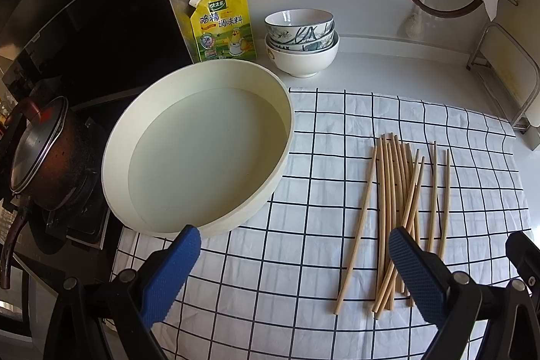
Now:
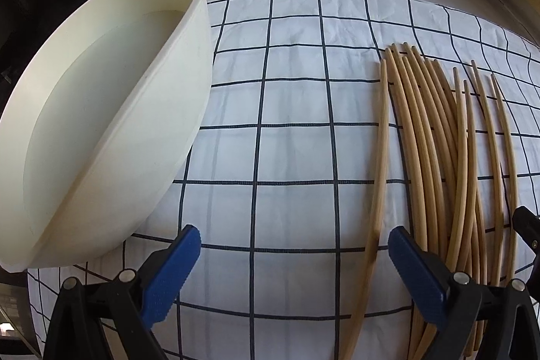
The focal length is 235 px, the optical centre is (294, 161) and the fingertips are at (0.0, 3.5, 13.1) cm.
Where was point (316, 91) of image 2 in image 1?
[338, 163]
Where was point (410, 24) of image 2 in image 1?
[398, 118]
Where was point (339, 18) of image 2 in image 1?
[355, 115]
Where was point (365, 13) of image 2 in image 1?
[370, 111]
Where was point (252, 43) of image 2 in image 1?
[304, 129]
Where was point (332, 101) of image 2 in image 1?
[345, 169]
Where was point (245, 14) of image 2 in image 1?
[300, 106]
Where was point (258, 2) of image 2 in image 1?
[308, 98]
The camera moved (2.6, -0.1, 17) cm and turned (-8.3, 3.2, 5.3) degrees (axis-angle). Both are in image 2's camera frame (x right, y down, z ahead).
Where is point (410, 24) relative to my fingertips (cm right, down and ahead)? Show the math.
Same point in image 1: (398, 118)
Lens distortion: too large to triangulate
Depth ~ 18.5 cm
Right of the camera ~ 11.7 cm
Down from the camera ~ -13.8 cm
Offset = (right, down, depth) - fingertips = (11.7, -13.8, 18.5) - (0.0, 3.5, 13.1) = (11.7, -17.3, 5.4) cm
Would closing now pinch that exact spot? no
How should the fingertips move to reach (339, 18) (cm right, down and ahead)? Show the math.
Same point in image 1: (355, 115)
Lens distortion: too large to triangulate
Depth ~ 18.8 cm
Right of the camera ~ 4.2 cm
Down from the camera ~ -13.5 cm
Offset = (right, down, depth) - fingertips = (4.2, -13.5, 18.8) - (0.0, 3.5, 13.1) = (4.2, -17.0, 5.7) cm
Would closing now pinch that exact spot? no
